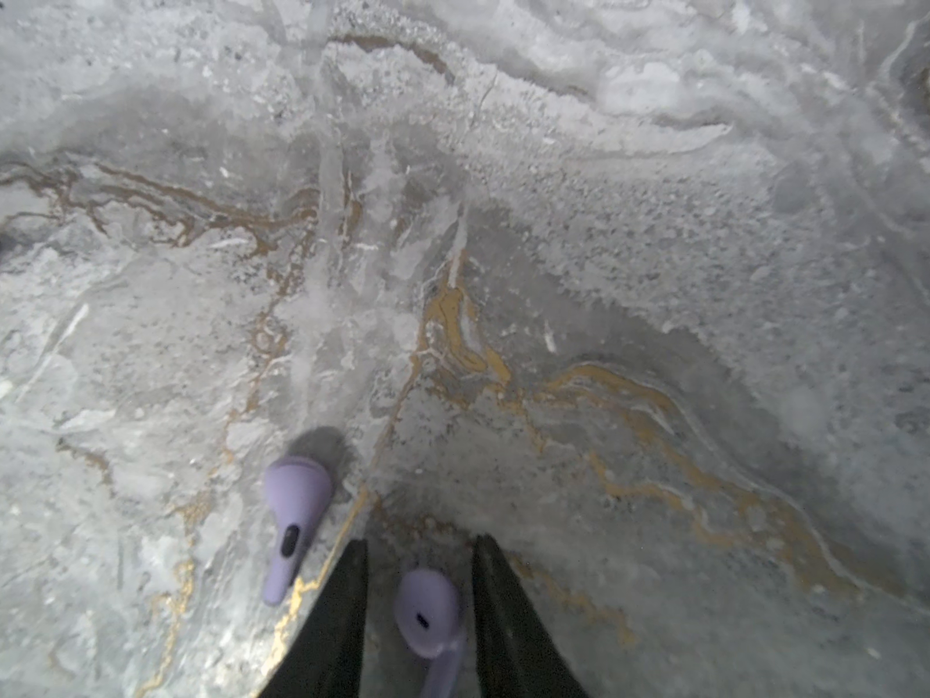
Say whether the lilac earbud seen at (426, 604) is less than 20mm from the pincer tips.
Yes.
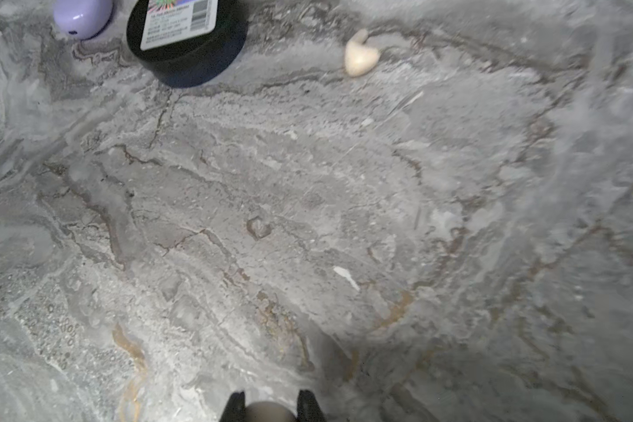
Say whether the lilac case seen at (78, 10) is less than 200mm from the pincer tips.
No.
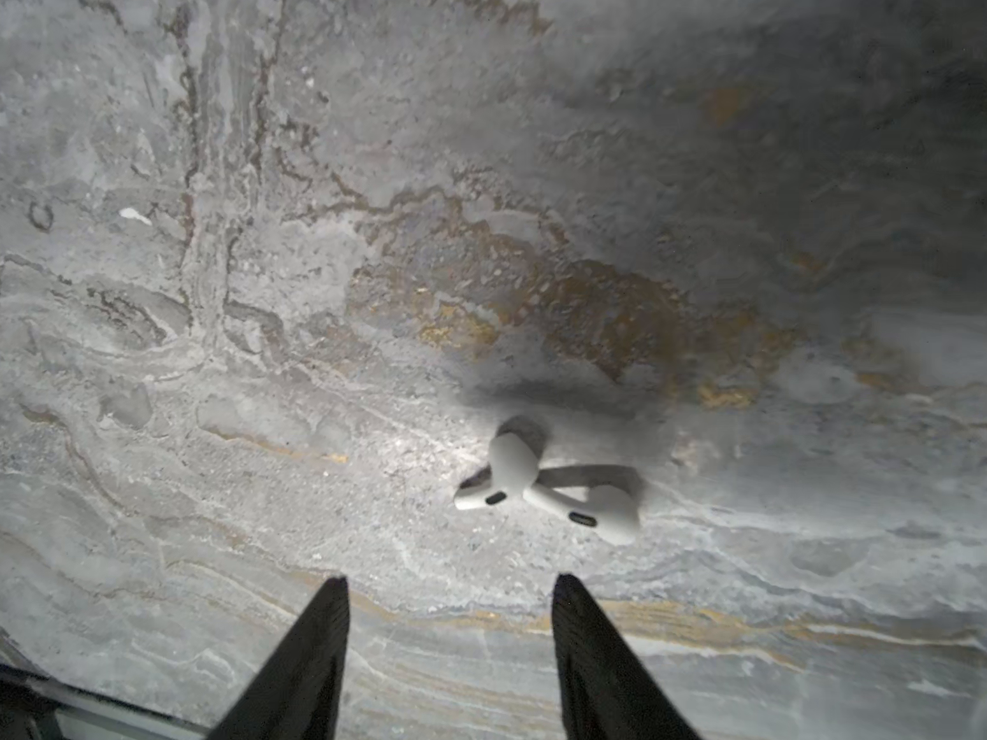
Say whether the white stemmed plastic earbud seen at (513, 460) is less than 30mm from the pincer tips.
No.
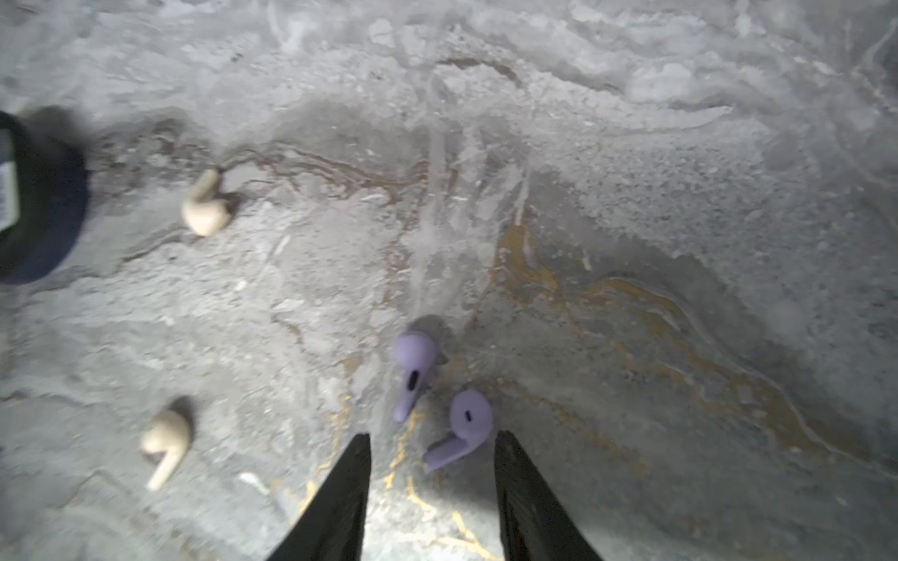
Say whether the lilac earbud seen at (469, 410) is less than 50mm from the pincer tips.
Yes.
